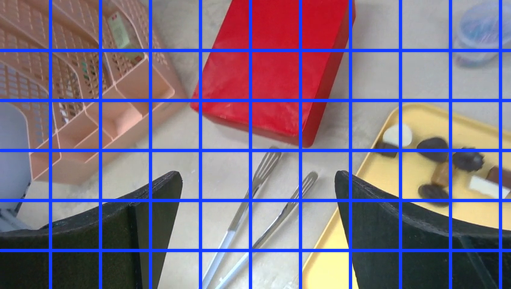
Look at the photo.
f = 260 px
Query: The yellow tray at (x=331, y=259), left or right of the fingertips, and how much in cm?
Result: Right by 9.7 cm
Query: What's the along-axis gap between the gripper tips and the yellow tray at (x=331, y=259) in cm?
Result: About 2.1 cm
